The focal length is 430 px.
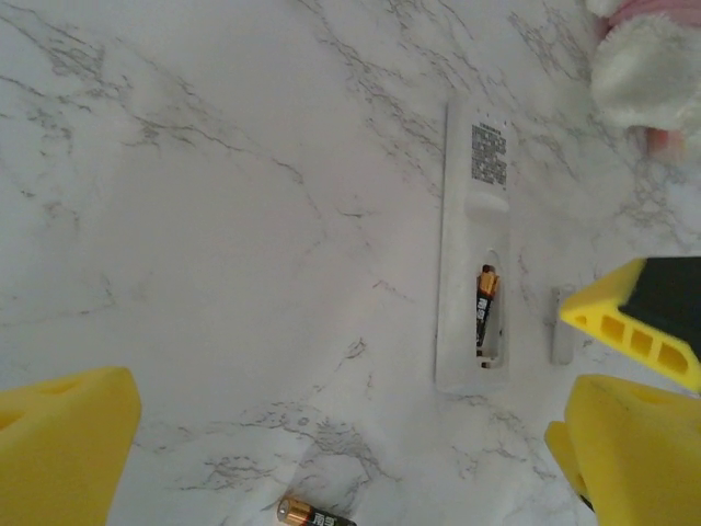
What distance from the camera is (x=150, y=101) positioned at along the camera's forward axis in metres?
0.178

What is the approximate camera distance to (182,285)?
0.180 meters

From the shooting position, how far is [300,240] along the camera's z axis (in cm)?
21.1

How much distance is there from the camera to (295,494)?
201 millimetres

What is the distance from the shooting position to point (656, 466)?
0.069 meters

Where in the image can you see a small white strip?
(562,327)

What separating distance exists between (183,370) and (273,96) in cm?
13.3

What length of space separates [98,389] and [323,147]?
0.167 m

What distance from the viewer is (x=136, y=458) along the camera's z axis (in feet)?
0.545

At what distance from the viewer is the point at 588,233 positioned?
1.176ft

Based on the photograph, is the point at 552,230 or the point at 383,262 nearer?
the point at 383,262

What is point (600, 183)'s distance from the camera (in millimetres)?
374

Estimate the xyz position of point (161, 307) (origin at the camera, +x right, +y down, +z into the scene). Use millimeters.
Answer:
(-77, 19, 175)

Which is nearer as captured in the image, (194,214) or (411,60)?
(194,214)

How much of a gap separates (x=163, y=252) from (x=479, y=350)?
17.5 cm

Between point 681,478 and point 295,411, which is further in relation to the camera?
point 295,411

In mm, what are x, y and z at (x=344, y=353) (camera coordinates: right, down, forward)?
(-2, 47, 221)

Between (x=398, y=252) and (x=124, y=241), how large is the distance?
0.139 m
